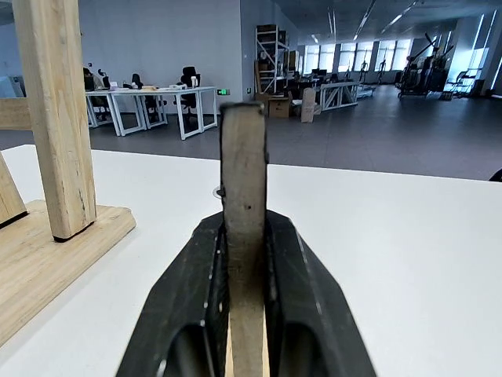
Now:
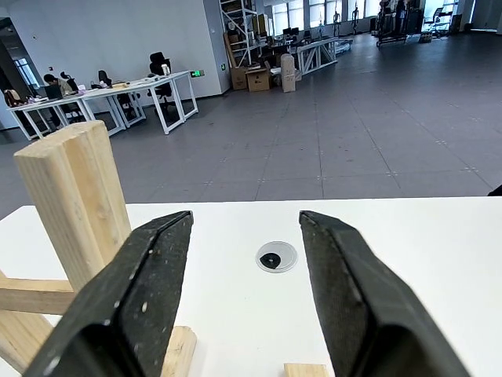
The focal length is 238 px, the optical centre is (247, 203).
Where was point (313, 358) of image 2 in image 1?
hidden
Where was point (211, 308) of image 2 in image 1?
[159, 211]
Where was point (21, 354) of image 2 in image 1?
out of view
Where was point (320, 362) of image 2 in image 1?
hidden
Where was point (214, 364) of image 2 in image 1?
[143, 240]
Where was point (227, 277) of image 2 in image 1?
[183, 196]
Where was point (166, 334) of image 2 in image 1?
on the gripper
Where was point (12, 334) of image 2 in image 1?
out of view
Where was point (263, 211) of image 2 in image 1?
hidden
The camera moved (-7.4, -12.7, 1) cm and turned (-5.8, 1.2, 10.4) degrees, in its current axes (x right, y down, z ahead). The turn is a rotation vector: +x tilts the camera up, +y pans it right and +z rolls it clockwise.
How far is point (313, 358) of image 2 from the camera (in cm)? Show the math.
Same point in image 1: hidden, so can't triangulate
Estimated depth ≈ 22.8 cm
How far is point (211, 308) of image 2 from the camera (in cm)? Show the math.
Same point in image 1: (159, 211)
Lens distortion: small
Corrected for the turn = (159, 211) rotated by (5.8, -1.2, -10.4) degrees = (154, 203)
Shift in y = 203 - 308 = -105 px
Pixels from centre = 203 - 203 = 0 px
Depth = (focal length · move down - pixels from centre · move ahead) / shift = (238 · (-12.7) - 0 · 1) / (-105) = (-3022.6 - 0) / (-105) = -3022.6 / (-105) = 28.8 cm
